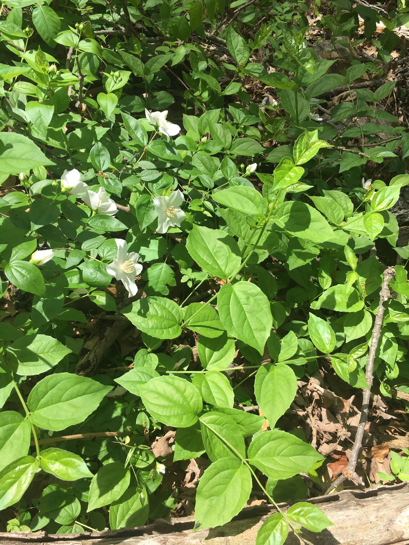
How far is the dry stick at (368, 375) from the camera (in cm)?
40.4
